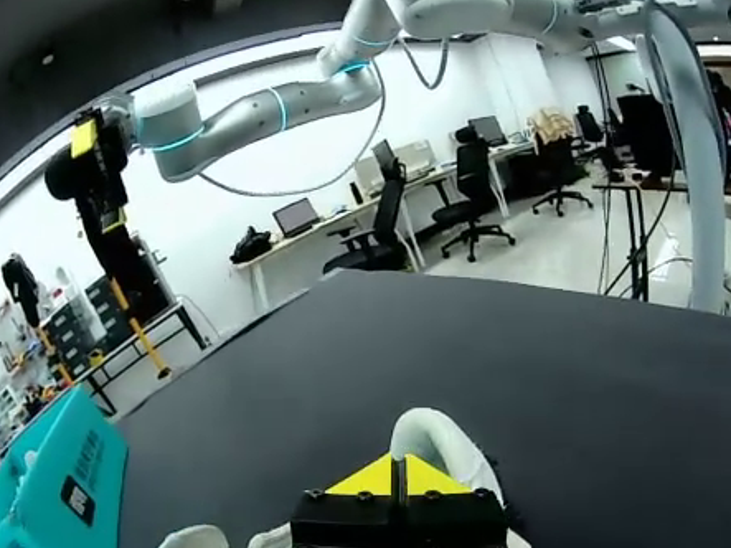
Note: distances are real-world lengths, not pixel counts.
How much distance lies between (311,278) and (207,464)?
9.630 feet

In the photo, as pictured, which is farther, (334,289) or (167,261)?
(167,261)

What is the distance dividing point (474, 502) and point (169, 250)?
3.12m

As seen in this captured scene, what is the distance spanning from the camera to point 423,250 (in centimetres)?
370.4

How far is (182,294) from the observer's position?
271.6cm

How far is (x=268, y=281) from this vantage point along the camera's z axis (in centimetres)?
307.8

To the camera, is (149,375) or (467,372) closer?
(467,372)

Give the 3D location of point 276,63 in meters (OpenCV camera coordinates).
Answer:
(-0.941, -2.160, 3.007)

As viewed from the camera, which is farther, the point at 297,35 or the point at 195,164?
the point at 297,35

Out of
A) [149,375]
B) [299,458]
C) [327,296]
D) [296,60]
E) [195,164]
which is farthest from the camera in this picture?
[296,60]

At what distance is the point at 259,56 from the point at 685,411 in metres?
3.60

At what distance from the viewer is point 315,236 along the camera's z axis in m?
3.13

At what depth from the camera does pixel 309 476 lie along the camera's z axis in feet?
0.98

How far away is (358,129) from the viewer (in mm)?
3448

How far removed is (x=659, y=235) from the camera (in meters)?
1.89

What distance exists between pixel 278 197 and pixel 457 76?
2884mm

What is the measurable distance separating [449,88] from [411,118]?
31.73 inches

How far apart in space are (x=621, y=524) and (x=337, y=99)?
78.1 centimetres

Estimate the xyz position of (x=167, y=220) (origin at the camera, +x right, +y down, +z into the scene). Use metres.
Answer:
(-1.705, -0.511, 2.643)

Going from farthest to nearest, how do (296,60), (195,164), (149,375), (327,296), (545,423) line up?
(296,60) > (149,375) > (327,296) > (195,164) > (545,423)

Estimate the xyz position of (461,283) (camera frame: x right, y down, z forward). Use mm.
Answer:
(164, 14, 586)

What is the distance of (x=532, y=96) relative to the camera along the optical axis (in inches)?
156.81

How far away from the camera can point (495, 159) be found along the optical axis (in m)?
3.88
